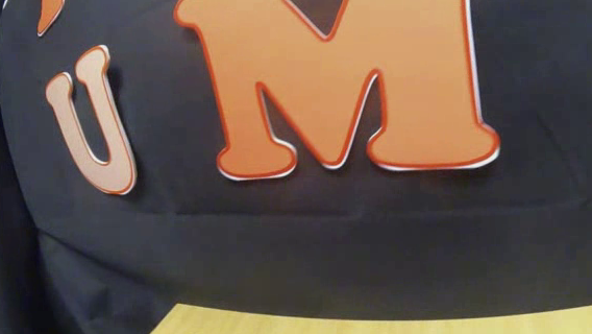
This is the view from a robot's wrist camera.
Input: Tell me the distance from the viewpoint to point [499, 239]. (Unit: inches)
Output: 15.8 in.
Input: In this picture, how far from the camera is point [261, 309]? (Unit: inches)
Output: 25.6 in.
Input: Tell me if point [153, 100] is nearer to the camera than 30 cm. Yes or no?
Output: No.
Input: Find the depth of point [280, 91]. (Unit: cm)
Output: 39.0 cm.
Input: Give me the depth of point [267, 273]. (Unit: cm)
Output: 57.5 cm.
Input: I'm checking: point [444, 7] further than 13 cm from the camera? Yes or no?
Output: Yes.
